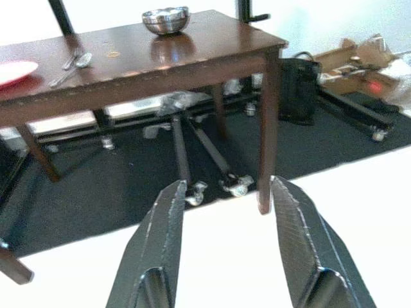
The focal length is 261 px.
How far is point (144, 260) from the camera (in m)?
0.068
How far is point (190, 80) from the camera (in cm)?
60.3
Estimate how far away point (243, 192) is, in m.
1.080
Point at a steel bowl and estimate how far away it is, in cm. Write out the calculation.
Pixel: (165, 18)
Edges: (144, 25), (189, 17)
Apparent size = √((189 - 144)² + (25 - 17)²) = 46 px
Physical size ≈ 13.9 cm
Distance from the camera = focal length · physical size / apparent size = 261 · 13.9 / 46 = 78.9 cm
